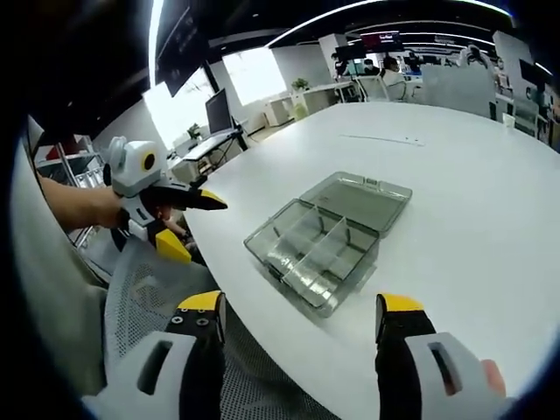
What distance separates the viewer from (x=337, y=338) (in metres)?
0.169

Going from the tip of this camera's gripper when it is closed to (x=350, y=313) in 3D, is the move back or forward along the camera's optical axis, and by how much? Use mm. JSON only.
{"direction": "forward", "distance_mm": 59}

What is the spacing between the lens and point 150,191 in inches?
8.60

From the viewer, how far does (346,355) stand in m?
0.149

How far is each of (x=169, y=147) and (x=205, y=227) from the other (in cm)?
438.5

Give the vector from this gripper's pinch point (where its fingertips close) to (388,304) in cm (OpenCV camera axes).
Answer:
(4.2, -0.4, -4.3)

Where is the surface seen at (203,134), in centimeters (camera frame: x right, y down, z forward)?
(-155.5, -134.7, 268.5)

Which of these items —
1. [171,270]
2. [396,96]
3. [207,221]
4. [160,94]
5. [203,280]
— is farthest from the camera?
[160,94]

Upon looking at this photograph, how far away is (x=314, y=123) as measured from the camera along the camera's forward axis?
85.3 centimetres

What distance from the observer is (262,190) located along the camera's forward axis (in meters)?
0.484

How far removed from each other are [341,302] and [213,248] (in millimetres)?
285

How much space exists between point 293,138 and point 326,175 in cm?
40.0

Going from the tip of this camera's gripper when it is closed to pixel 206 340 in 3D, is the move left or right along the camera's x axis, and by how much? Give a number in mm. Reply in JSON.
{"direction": "left", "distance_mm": 50}

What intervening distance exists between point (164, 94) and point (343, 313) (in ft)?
16.569

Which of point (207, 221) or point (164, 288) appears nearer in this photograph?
point (164, 288)

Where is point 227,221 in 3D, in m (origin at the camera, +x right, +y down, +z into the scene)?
(-0.161, 0.022, 0.424)

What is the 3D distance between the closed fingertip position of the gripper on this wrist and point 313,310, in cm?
10.3

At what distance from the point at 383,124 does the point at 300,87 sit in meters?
4.486

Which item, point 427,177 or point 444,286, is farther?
point 427,177

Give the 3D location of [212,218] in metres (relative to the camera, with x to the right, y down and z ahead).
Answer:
(-0.221, 0.015, 0.464)

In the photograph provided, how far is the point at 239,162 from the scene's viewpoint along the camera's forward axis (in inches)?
29.83

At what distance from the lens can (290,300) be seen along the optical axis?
226mm

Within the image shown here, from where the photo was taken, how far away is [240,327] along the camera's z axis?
0.750 feet

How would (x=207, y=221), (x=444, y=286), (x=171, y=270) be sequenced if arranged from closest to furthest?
(x=444, y=286) < (x=171, y=270) < (x=207, y=221)

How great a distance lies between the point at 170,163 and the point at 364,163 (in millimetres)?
2976

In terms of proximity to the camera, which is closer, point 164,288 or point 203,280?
point 164,288

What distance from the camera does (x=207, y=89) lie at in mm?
3476
